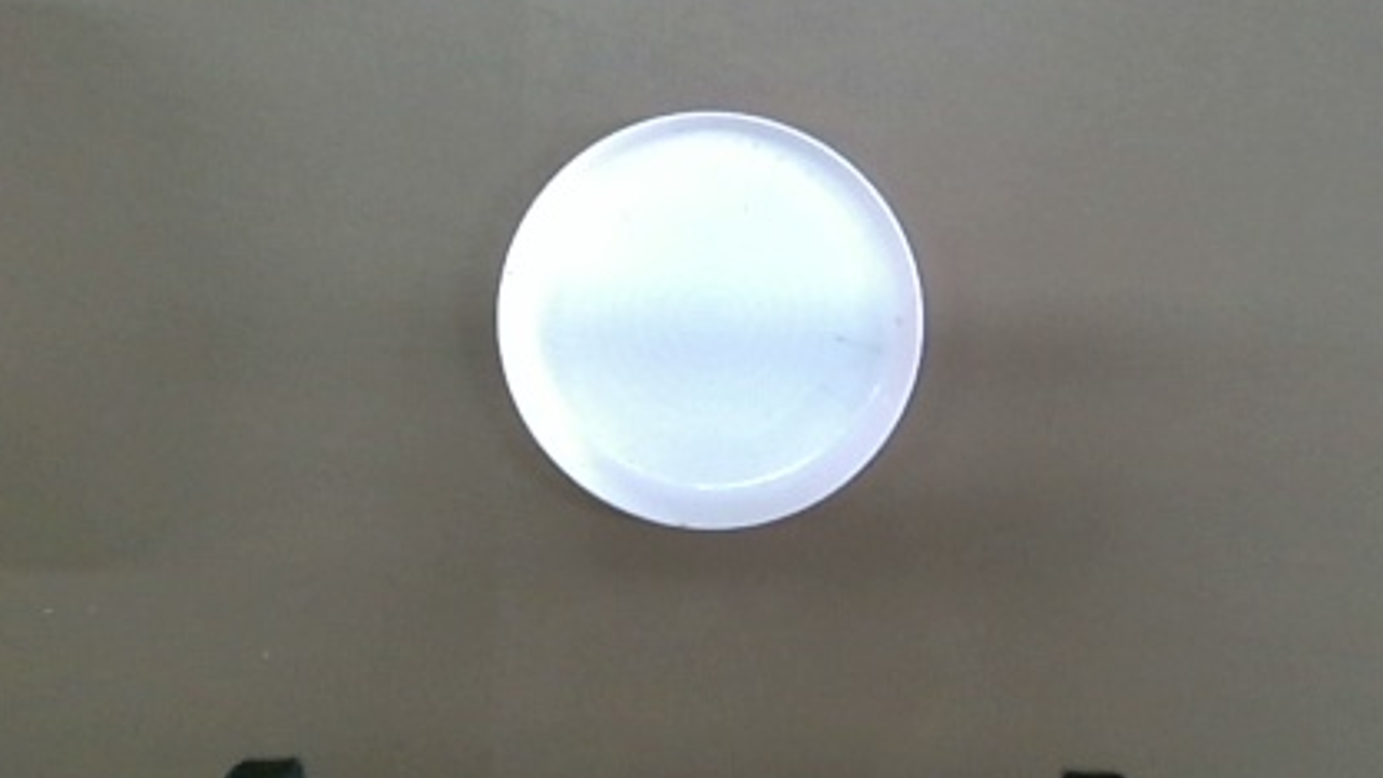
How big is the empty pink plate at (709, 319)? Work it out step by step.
True size ≈ 18.7 cm
Edges: (497, 321), (924, 321)
Size in the image = 924 − 497 = 427 px
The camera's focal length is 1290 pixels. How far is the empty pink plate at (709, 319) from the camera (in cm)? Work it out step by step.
Distance = focal length × true size ÷ size in the image = 1290 × 18.7 ÷ 427 = 56.5 cm
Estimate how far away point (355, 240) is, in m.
0.567
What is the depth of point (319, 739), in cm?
61.2
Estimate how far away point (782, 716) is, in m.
0.613
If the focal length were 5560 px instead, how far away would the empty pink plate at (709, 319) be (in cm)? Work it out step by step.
Distance = focal length × true size ÷ size in the image = 5560 × 18.7 ÷ 427 = 243.5 cm
